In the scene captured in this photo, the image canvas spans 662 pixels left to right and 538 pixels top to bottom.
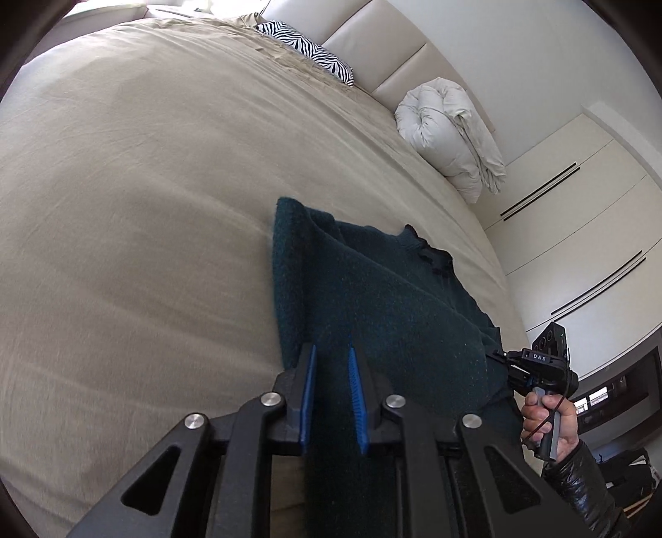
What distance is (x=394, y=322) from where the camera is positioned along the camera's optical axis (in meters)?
0.176

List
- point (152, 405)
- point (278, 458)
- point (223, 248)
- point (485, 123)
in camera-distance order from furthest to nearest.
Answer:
1. point (485, 123)
2. point (223, 248)
3. point (278, 458)
4. point (152, 405)

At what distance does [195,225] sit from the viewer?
11.3 cm

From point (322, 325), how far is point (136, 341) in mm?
92

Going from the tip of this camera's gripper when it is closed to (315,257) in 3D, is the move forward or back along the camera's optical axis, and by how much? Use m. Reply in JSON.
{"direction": "forward", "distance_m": 0.027}

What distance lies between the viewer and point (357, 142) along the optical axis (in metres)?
0.409

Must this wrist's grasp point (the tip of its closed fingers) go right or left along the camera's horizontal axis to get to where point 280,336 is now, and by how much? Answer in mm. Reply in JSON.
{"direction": "left", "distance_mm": 23}

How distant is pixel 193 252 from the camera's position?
10.7 cm

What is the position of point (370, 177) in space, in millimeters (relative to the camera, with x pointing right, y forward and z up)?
(57, 340, 156)

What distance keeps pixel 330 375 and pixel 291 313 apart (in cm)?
3.6

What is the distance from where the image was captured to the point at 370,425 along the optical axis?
0.069 m

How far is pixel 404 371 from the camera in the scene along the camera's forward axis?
161 millimetres

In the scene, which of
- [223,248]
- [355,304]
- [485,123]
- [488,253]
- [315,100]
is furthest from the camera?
[485,123]

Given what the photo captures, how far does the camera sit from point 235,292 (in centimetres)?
11.4

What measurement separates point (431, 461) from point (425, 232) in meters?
0.386

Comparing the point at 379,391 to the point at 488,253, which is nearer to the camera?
the point at 379,391

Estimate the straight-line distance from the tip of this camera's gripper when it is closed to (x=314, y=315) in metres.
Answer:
0.022

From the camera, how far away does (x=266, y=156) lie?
190 mm

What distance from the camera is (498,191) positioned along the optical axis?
1.142 metres

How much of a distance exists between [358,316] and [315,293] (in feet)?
0.105

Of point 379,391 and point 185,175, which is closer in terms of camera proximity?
point 379,391

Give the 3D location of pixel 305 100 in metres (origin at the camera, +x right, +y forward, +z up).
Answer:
(-0.043, 0.359, 0.324)

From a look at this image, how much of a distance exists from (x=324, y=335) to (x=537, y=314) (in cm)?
190.0

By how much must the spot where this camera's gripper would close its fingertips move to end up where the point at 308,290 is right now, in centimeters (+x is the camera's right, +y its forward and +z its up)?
(-1.2, 1.2, 3.2)

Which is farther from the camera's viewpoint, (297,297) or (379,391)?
(297,297)

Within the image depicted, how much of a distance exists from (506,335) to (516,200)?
1.847 meters

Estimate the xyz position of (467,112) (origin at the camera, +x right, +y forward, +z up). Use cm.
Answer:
(61.4, 81.7, 77.3)
